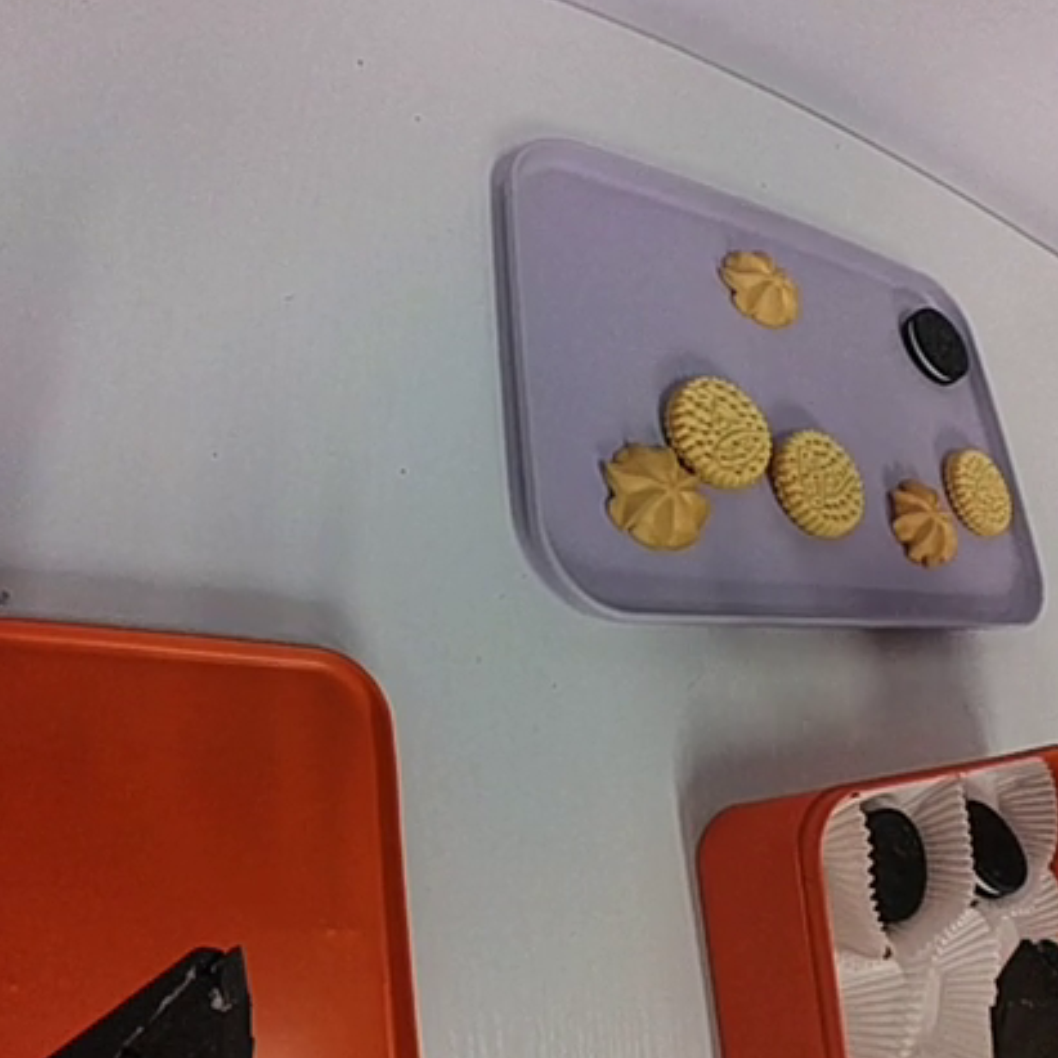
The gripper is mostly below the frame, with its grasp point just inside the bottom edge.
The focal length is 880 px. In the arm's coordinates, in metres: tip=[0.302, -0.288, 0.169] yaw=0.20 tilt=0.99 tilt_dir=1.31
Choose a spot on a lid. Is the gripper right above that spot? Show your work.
Lid: pixel (68, 807)
Where the gripper would land: (299, 944)
Gap right in the picture ≈ -0.068 m
Gap up in the picture ≈ 0.029 m
Picture right, in the arm's axes = (cos(yaw), sin(yaw)) = (cos(0.20), sin(0.20)) = (0.980, 0.199)
Picture up, in the arm's axes = (-sin(yaw), cos(yaw)) = (-0.199, 0.980)
Move = gap right × picture right + gap up × picture up = -0.068 × (0.980, 0.199) + 0.029 × (-0.199, 0.980) = (-0.072, 0.015) m
Goal = tip + move = (0.302, -0.288) + (-0.072, 0.015) = (0.230, -0.273) m
Length of the move = √((-0.072)² + 0.015²) = 0.074 m
Lined up (within 0.02 m)? 0.074 ≥ 0.02, so no
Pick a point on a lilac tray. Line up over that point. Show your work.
Lilac tray: pixel (616, 312)
Where the gripper would land: (299, 944)
Gap right in the picture ≈ 0.097 m
Gap up in the picture ≈ 0.247 m
Picture right, in the arm's axes = (cos(yaw), sin(yaw)) = (cos(0.20), sin(0.20)) = (0.980, 0.199)
Picture up, in the arm's axes = (-sin(yaw), cos(yaw)) = (-0.199, 0.980)
Move = gap right × picture right + gap up × picture up = 0.097 × (0.980, 0.199) + 0.247 × (-0.199, 0.980) = (0.046, 0.261) m
Goal = tip + move = (0.302, -0.288) + (0.046, 0.261) = (0.348, -0.027) m
Length of the move = √(0.046² + 0.261²) = 0.265 m
Already lined up (within 0.02 m)? 0.265 ≥ 0.02, so no
